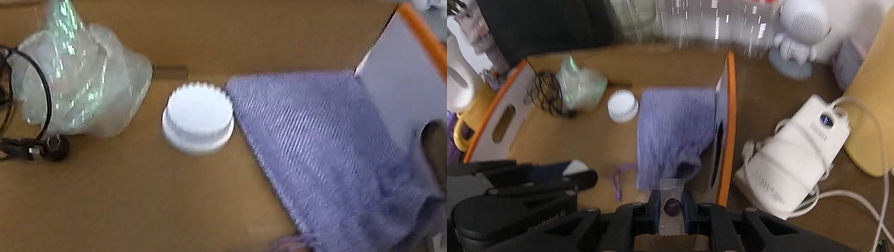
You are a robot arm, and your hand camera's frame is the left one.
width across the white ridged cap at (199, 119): 4.0 cm.
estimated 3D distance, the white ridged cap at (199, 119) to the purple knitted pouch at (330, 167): 7.6 cm.
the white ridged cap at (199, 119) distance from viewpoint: 22.9 cm.
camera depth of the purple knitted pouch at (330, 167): 22.2 cm.
